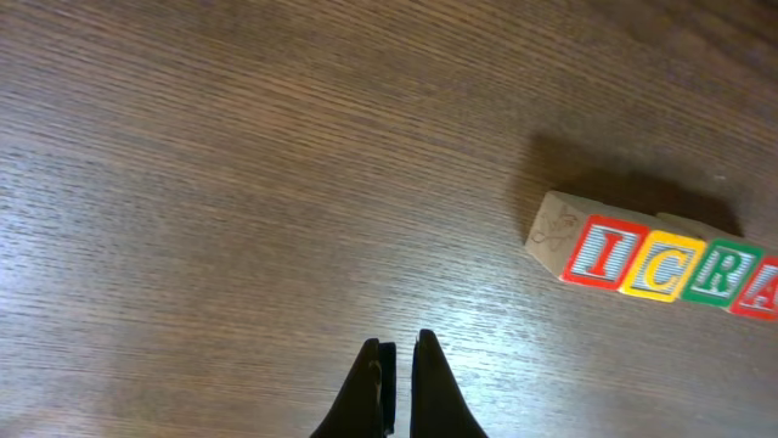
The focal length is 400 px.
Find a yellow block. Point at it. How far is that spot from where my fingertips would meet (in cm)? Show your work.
Where the fingertips would meet: pixel (385, 359), depth ~ 9.5 cm
Yellow block: pixel (669, 257), depth ~ 16.2 cm
Ahead = object depth - fingertip depth = 16.2 - 9.5 = 6.7 cm
Right of the fingertips ~ 11.7 cm
Down from the fingertips ~ -1.8 cm
Straight-line distance = sqrt(ahead**2 + right**2 + down**2) = sqrt(6.7**2 + 11.7**2 + (-1.8)**2) = 13.6 cm
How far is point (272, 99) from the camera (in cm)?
14.4
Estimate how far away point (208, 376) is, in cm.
18.4
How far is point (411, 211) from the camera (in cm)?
16.9
